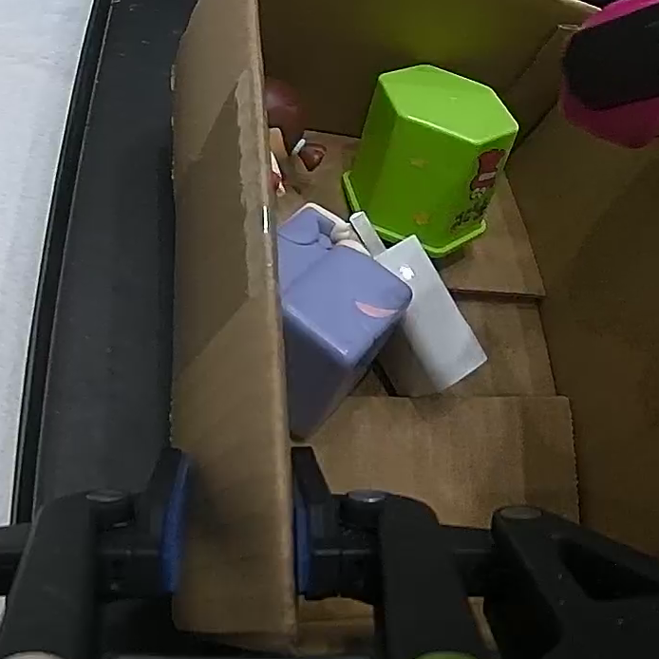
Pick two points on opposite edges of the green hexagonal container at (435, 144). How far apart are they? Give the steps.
Physical size ≈ 5.0 cm
Opposite edges: (361, 135), (494, 183)
Size in pixels = √((494 − 361)² + (183 − 135)²) = 141 px
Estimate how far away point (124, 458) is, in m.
0.21
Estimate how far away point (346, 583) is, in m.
0.10
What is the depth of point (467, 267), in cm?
26.6
